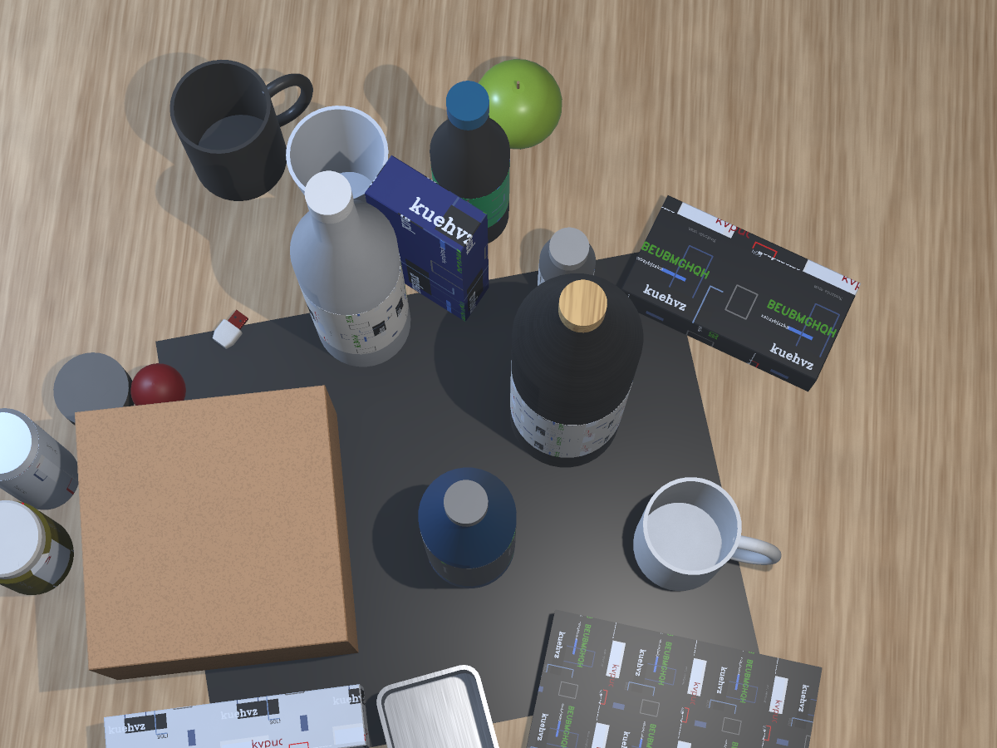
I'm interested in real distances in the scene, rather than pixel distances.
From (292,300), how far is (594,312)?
0.398 meters

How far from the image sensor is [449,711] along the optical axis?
1.323 metres

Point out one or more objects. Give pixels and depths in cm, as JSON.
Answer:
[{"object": "box", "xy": [434, 237], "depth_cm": 123.1}]

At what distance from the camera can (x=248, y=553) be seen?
1256mm

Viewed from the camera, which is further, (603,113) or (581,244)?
(603,113)

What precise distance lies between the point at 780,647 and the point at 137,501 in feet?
1.644

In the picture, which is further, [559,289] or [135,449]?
[135,449]

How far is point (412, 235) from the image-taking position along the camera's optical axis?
1263 mm

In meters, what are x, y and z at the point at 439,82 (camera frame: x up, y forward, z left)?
(0.244, 1.452, 0.050)

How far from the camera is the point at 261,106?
1407 millimetres

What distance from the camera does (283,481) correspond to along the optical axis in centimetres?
126.9

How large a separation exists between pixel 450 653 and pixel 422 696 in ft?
0.129

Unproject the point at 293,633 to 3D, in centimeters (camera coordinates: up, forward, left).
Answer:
(-18.6, 124.2, 14.7)

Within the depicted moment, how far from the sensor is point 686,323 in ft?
4.494

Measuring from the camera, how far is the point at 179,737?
128.2 centimetres

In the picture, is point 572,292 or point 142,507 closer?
point 572,292

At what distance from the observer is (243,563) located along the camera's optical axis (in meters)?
1.254

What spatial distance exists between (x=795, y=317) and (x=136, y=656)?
56.4cm
